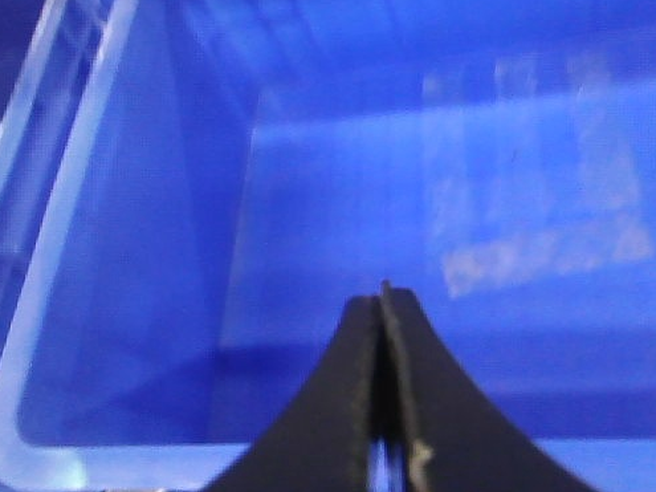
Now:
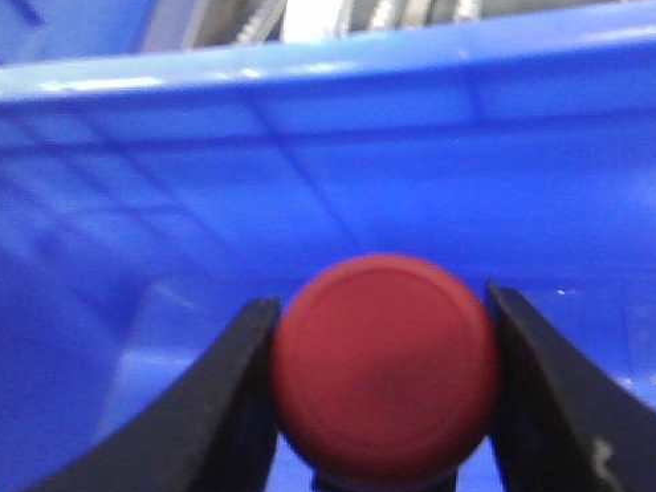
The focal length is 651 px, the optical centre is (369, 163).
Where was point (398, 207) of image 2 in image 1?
out of view
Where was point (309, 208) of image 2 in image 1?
[376, 6]
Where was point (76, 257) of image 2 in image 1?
[226, 59]
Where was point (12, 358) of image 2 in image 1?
[205, 105]
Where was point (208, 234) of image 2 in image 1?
[309, 39]
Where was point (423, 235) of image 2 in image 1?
[441, 23]
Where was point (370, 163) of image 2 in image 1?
out of view
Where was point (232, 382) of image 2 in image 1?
on the gripper
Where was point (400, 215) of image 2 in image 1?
[430, 6]
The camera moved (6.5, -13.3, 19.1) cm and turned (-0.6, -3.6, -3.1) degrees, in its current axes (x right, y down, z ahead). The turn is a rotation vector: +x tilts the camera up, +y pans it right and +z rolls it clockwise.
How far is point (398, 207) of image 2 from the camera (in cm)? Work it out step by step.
Same point in image 1: out of view, so can't triangulate
Estimated depth ≈ 25.6 cm
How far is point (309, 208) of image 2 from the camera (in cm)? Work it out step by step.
Same point in image 1: (376, 6)
Lens distortion: small
Corrected for the turn = (376, 6) rotated by (0.6, 3.6, 3.1) degrees = (426, 0)
Parallax in y = 0 - 208 = -208 px
Pixels from centre = 0 - 163 = -163 px
Depth = (focal length * move down - pixels from centre * move ahead) / parallax = (651 * (-13.3) - (-163) * 19.1) / (-208) = (-8658.3 - (-3113.3)) / (-208) = -5545 / (-208) = 26.7 cm
